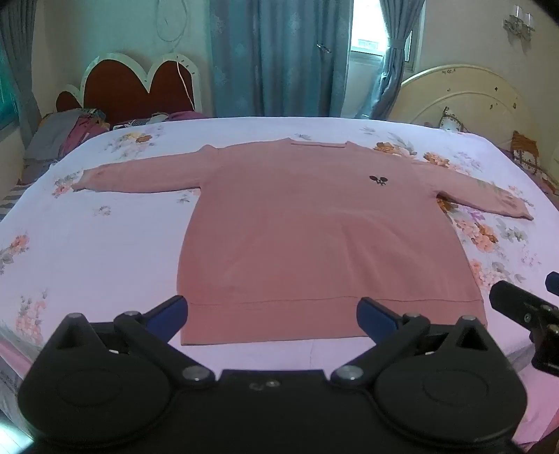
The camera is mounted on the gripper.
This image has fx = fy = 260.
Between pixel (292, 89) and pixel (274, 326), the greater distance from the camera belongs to pixel (292, 89).
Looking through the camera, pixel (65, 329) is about 3 inches away.
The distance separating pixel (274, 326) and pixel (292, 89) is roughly 63 inches.
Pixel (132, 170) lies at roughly 24 inches from the camera.
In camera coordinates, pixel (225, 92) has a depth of 59 inches.
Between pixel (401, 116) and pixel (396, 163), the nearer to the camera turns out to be pixel (396, 163).
